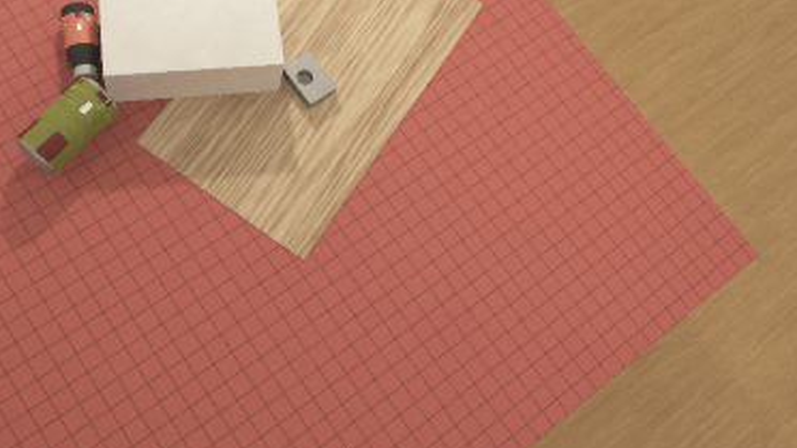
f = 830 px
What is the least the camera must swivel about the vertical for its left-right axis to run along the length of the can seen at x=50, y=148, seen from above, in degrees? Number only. 52
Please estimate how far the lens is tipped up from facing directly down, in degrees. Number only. 20
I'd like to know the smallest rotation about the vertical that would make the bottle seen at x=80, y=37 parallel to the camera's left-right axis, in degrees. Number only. 77
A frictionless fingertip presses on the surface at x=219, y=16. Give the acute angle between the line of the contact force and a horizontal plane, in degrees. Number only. 90
